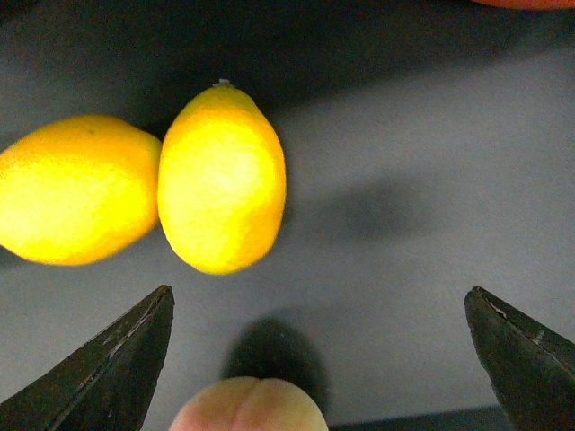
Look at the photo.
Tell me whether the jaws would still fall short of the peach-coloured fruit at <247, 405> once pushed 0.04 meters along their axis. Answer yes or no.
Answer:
No
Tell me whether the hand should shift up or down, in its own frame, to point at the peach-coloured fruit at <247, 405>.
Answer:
Down
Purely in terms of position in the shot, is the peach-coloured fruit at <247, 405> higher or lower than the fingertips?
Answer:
Lower
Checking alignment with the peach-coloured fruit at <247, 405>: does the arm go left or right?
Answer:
Left
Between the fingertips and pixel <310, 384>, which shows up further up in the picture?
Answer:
The fingertips
